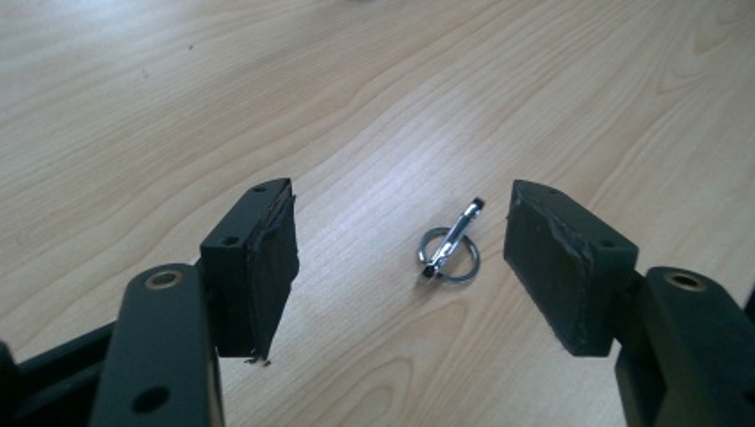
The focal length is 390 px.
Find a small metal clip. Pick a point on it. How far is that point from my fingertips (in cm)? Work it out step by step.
Where the fingertips would meet: pixel (394, 196), depth ~ 10.8 cm
Small metal clip: pixel (454, 235), depth ~ 17.6 cm
Forward = object depth - fingertip depth = 17.6 - 10.8 = 6.8 cm
Right of the fingertips ~ 3.1 cm
Down from the fingertips ~ 1.5 cm
Straight-line distance = sqrt(forward**2 + right**2 + down**2) = sqrt(6.8**2 + 3.1**2 + 1.5**2) = 7.6 cm
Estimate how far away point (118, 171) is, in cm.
19.1
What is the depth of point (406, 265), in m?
0.185
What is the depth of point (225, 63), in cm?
23.1
